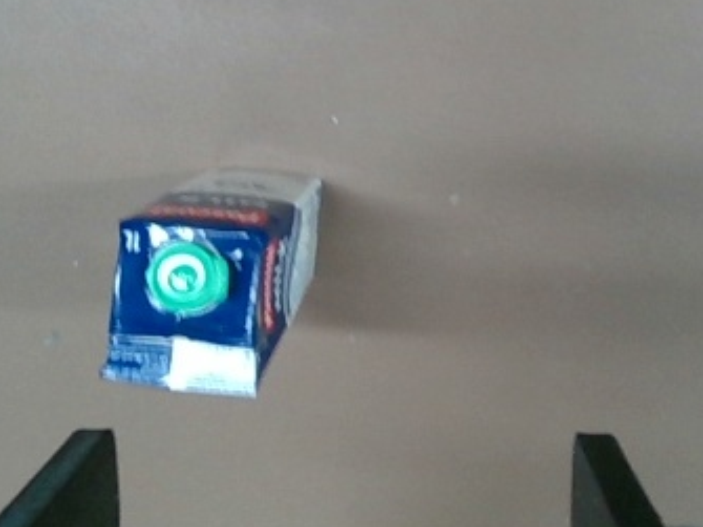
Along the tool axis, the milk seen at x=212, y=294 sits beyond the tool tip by 19.6 centimeters.
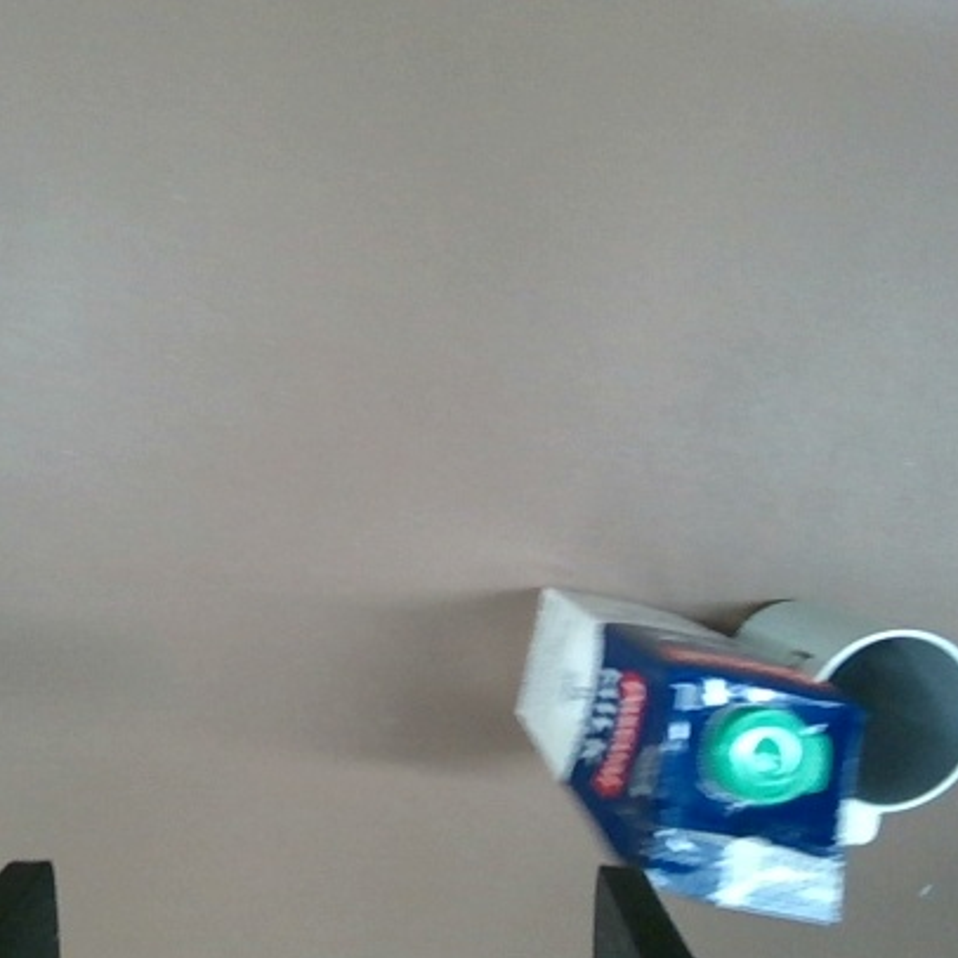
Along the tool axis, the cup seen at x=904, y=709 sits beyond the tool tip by 28.0 centimeters.
